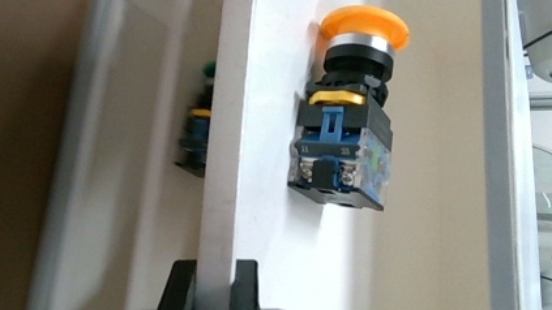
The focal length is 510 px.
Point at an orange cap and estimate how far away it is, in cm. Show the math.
Pixel: (356, 18)
Opposite edges: (324, 18), (409, 31)
Span in the image = sqrt((409 - 324)^2 + (31 - 18)^2) = 86 px
Real span: about 3.5 cm
Depth = focal length * real span / span in the image = 510 * 3.5 / 86 = 20.8 cm
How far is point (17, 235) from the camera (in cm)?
32.8
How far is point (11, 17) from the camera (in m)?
0.33
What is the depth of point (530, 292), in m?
0.21
